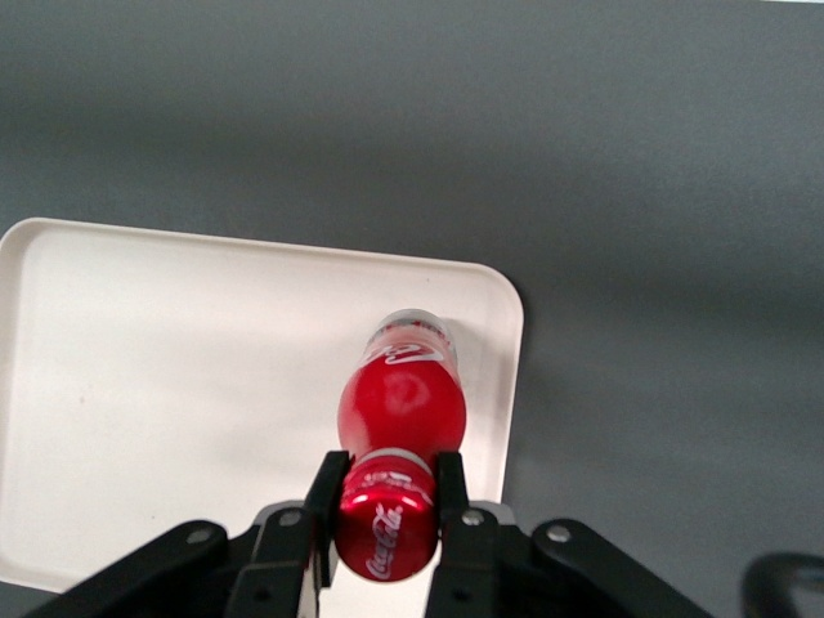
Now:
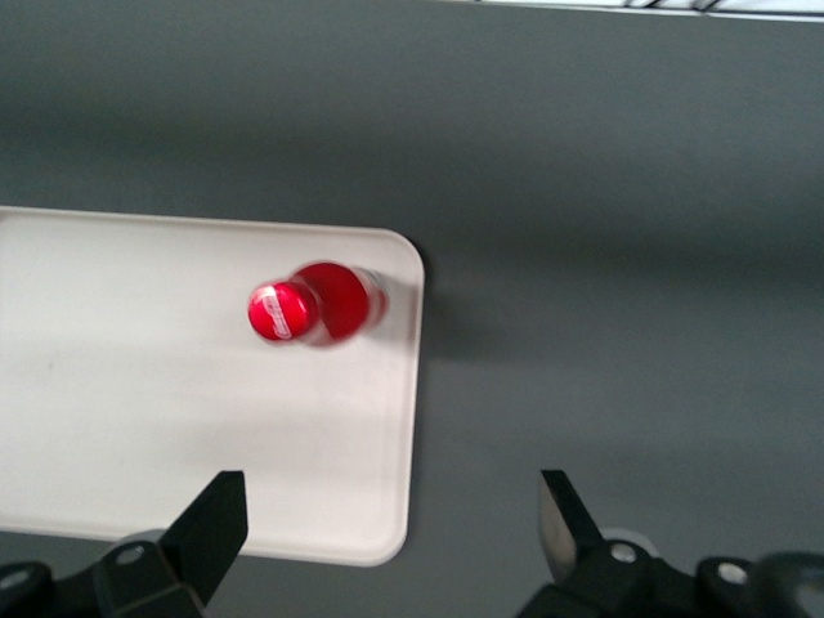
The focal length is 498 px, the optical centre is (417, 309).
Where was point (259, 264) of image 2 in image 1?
[328, 296]
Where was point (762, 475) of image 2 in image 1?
out of view
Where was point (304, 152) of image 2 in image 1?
[385, 167]
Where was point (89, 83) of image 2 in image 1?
[144, 80]
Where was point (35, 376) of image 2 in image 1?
[64, 412]
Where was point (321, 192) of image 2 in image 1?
[402, 215]
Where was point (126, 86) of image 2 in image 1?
[185, 85]
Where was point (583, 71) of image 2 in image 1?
[736, 77]
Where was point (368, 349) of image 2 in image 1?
hidden
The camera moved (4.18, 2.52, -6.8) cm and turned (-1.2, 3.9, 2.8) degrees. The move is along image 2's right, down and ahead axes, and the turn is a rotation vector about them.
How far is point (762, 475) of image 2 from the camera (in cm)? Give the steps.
Match in image 1: out of view, so can't triangulate
Estimated depth ≈ 39.4 cm
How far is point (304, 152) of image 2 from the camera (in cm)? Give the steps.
Match in image 1: (385, 167)
Lens distortion: small
With the camera's turn undone = (385, 167) rotated by (1.2, -3.9, -2.8) degrees = (343, 157)
Disparity in x = 343 − 304 = 39 px
Pixels from centre = 343 − 417 = -74 px
Depth = (focal length × move right − pixels from centre × move ahead) / disparity = (498 × 4.18 − (-74) × (-6.8)) / 39 = (2081.64 − 503.2) / 39 = 1578.44 / 39 = 40.5 cm
